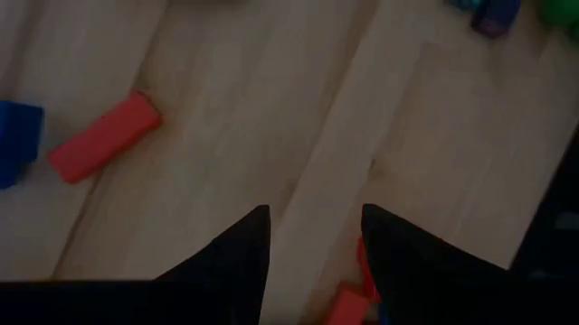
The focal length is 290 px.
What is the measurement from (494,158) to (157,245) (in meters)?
0.28

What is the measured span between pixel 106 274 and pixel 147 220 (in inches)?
2.07

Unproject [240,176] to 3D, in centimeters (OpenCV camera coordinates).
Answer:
(-3.9, 0.9, 22.2)

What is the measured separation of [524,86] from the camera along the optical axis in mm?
237

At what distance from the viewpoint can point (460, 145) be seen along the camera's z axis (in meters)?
0.24

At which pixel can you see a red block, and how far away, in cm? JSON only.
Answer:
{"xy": [103, 148], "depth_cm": 19.7}

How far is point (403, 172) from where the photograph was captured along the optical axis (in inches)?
9.22

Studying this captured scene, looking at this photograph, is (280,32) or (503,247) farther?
(503,247)

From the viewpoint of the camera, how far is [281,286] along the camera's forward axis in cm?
23.3

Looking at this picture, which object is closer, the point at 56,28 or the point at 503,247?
the point at 56,28

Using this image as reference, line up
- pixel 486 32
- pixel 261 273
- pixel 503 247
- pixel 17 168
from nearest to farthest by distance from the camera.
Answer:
pixel 261 273
pixel 17 168
pixel 486 32
pixel 503 247

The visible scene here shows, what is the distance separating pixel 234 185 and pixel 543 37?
0.27 metres

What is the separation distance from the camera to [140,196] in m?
0.22

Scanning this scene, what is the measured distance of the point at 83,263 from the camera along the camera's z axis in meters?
0.22

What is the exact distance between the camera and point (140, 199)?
21.7 centimetres

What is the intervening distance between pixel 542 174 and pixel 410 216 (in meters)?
0.12

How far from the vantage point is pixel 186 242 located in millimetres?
223

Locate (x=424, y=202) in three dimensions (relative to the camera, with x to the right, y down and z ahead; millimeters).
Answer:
(109, 31, 238)
